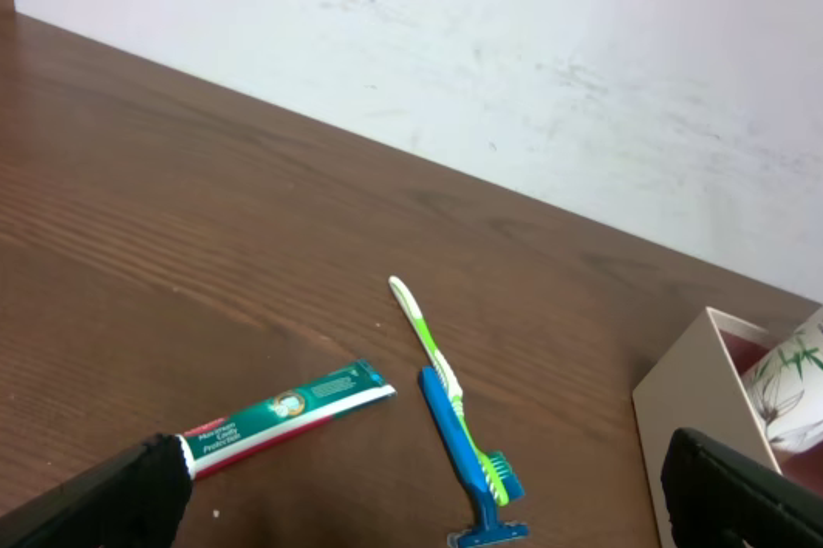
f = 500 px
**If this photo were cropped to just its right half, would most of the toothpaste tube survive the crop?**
No.

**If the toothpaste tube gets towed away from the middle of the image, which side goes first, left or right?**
Left.

